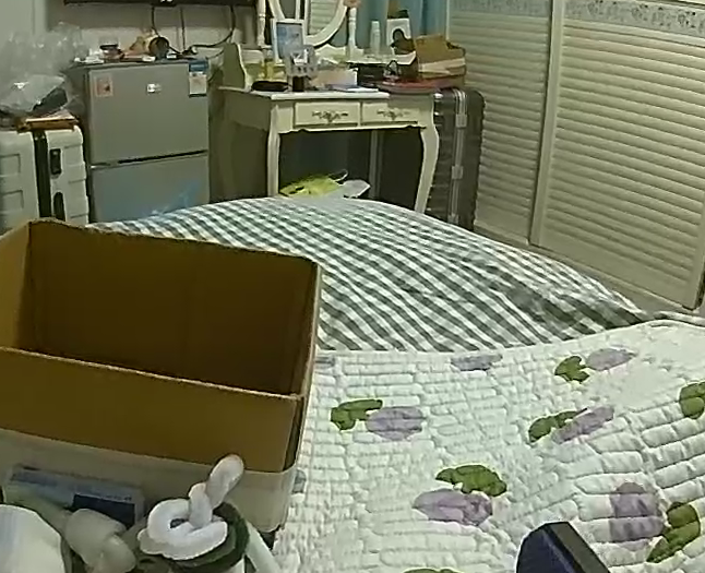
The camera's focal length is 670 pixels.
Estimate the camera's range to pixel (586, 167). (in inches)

Roughly 99.4 in from the viewpoint.

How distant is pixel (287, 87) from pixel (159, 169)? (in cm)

Estimated: 56.3 cm.

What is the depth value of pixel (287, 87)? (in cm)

The camera is 226.3 cm from pixel (287, 87).

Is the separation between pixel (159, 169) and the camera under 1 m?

nope

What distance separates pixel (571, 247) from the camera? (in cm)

That's 264.9 cm.

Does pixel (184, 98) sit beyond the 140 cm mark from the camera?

yep

